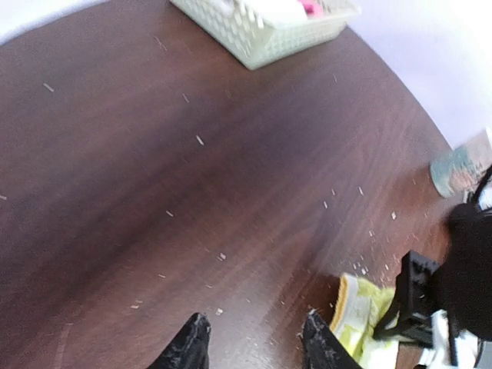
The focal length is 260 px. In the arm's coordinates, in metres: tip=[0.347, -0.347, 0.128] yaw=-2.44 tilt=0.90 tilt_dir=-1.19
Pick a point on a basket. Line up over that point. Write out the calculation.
Basket: at (258, 42)
Where the gripper would land: (200, 310)
Offset right in the picture ≈ 0.028 m
Offset up in the picture ≈ 0.281 m
Picture right, in the arm's axes = (cos(yaw), sin(yaw)) = (cos(-2.44), sin(-2.44)) = (-0.764, -0.645)
Picture up, in the arm's axes = (-sin(yaw), cos(yaw)) = (0.645, -0.764)
Move = offset right · picture right + offset up · picture up = 0.028 · (-0.764, -0.645) + 0.281 · (0.645, -0.764) = (0.160, -0.233) m
Target = tip + move = (0.347, -0.347) + (0.160, -0.233) = (0.507, -0.580) m
Distance to move = √(0.160² + (-0.233)²) = 0.283 m
Already lined up (within 0.02 m)? 0.283 ≥ 0.02, so no
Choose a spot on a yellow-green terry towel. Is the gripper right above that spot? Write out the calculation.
Yellow-green terry towel: at (363, 303)
Where the gripper would land: (200, 310)
Offset right in the picture ≈ 0.162 m
Offset up in the picture ≈ 0.002 m
Picture right, in the arm's axes = (cos(yaw), sin(yaw)) = (cos(-2.44), sin(-2.44)) = (-0.764, -0.645)
Picture up, in the arm's axes = (-sin(yaw), cos(yaw)) = (0.645, -0.764)
Move = offset right · picture right + offset up · picture up = 0.162 · (-0.764, -0.645) + 0.002 · (0.645, -0.764) = (-0.122, -0.106) m
Target = tip + move = (0.347, -0.347) + (-0.122, -0.106) = (0.225, -0.453) m
Distance to move = √((-0.122)² + (-0.106)²) = 0.162 m
Lined up (within 0.02 m)? 0.162 ≥ 0.02, so no
